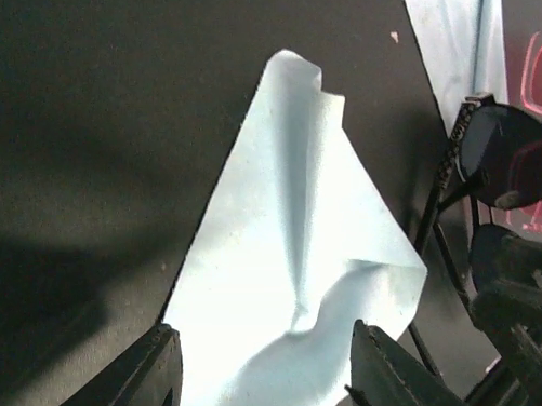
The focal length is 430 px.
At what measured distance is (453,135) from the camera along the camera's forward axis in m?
0.205

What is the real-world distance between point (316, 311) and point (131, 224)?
0.264 feet

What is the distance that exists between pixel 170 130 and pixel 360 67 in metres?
0.090

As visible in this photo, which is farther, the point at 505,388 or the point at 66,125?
the point at 505,388

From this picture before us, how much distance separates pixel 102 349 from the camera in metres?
0.102

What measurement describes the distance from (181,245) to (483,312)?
10.7cm

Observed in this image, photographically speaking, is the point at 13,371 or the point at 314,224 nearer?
the point at 13,371

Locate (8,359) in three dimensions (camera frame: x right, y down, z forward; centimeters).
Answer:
(-5.5, 3.3, 8.7)

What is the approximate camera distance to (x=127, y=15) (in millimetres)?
97

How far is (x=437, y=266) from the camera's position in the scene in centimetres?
23.6

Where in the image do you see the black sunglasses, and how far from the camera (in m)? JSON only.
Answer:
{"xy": [507, 156], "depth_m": 0.215}

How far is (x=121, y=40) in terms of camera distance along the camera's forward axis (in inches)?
3.83

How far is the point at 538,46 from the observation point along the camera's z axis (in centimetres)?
31.0

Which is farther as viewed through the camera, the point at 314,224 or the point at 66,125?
the point at 314,224

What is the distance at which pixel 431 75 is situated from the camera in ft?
0.678

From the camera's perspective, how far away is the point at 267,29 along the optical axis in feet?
0.423

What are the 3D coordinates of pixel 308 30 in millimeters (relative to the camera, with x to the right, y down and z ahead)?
(13, -58, 142)

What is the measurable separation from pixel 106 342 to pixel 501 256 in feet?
0.500
